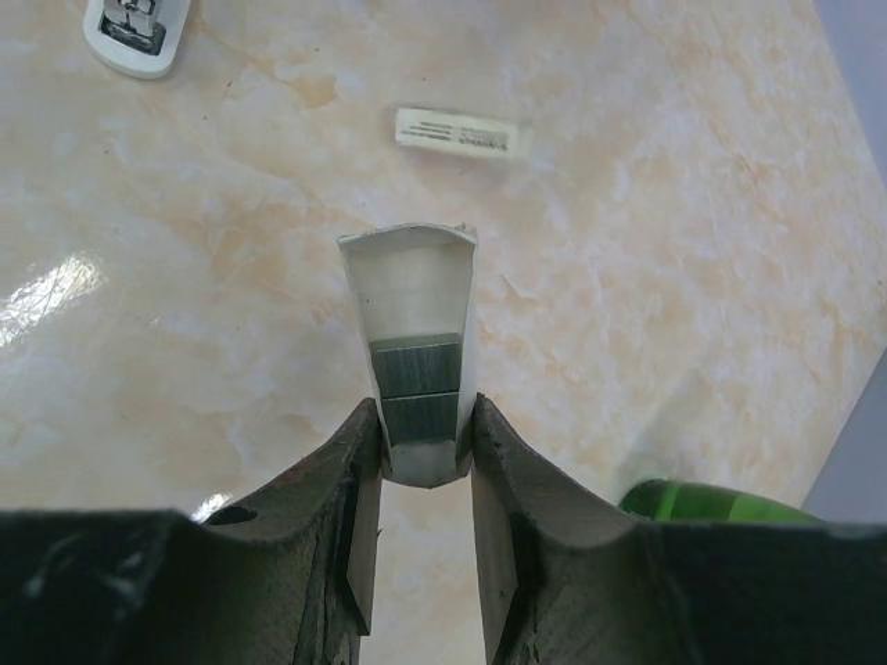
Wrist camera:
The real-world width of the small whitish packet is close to 2.1 centimetres.
